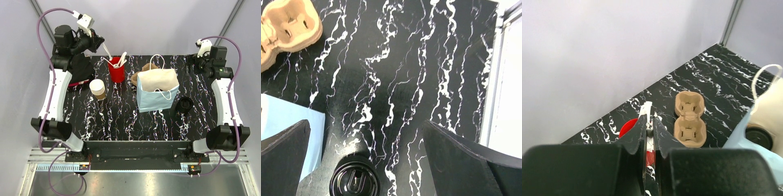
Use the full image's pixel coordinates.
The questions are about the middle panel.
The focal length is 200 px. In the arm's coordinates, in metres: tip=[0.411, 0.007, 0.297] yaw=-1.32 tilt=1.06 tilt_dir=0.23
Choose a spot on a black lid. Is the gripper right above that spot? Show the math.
Black lid: pixel (354, 186)
Where the gripper would land: (363, 133)
Error right in the picture ≈ -0.017 m
Error up in the picture ≈ -0.097 m
Picture right, in the arm's axes = (cos(yaw), sin(yaw)) = (cos(-1.32), sin(-1.32)) = (0.248, -0.969)
Picture up, in the arm's axes = (-sin(yaw), cos(yaw)) = (0.969, 0.248)
Move = error right × picture right + error up × picture up = -0.017 × (0.248, -0.969) + (-0.097) × (0.969, 0.248) = (-0.098, -0.008) m
New position = tip + move = (0.411, 0.007) + (-0.098, -0.008) = (0.313, -0.001) m
Length of the move = √((-0.098)² + (-0.008)²) = 0.098 m
Lined up (within 0.02 m)? 0.098 ≥ 0.02, so no
